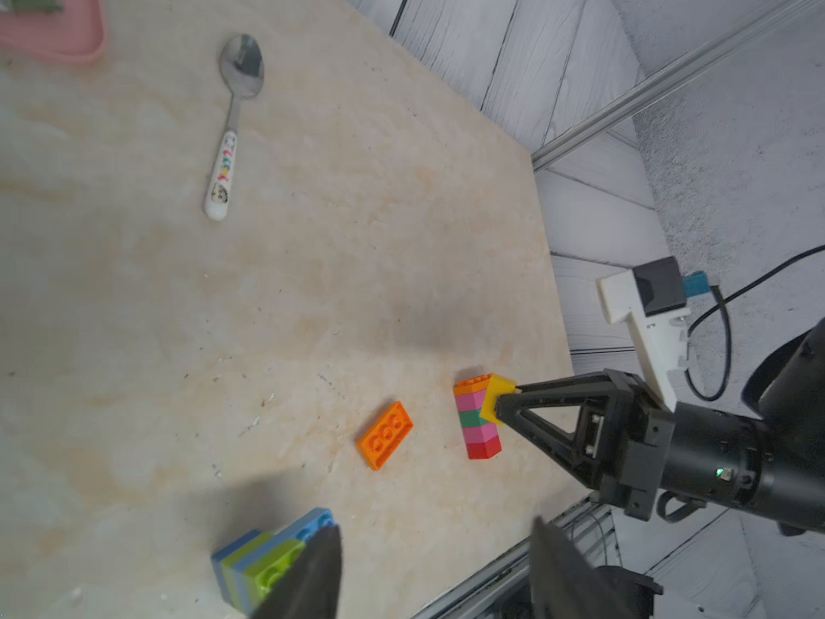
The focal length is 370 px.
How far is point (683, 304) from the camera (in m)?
0.21
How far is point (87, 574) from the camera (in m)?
0.21
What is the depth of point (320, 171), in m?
0.39
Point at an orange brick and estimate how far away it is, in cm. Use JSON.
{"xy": [391, 428], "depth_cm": 36.8}
